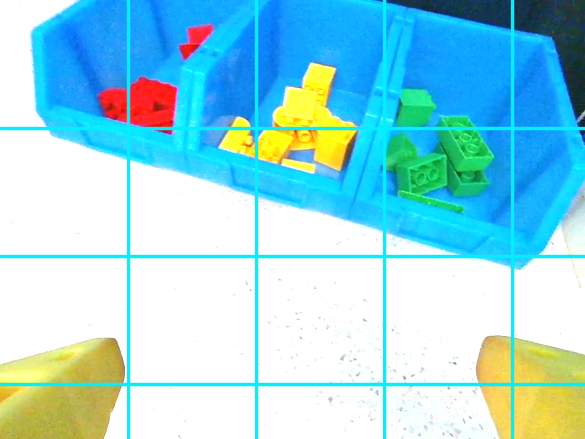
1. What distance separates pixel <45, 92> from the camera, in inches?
~12.7 inches.
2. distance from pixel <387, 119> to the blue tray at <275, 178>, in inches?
~4.1 inches.
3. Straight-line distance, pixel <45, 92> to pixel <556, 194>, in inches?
~17.2 inches.
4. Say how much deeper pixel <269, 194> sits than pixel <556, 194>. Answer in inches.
~2.5 inches.
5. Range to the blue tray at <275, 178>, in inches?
~12.1 inches.
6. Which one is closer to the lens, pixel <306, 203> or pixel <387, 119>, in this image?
Pixel <387, 119>.
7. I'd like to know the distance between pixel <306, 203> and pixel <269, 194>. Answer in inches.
~1.4 inches.
